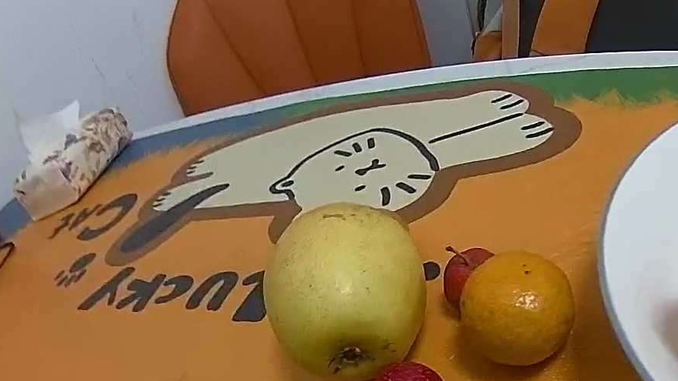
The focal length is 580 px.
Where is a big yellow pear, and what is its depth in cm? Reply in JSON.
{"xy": [342, 278], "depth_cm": 18.7}
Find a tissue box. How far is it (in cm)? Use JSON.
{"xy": [51, 184], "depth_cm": 50.8}
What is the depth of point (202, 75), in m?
0.959
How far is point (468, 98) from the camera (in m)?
0.389
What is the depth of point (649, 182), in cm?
19.9
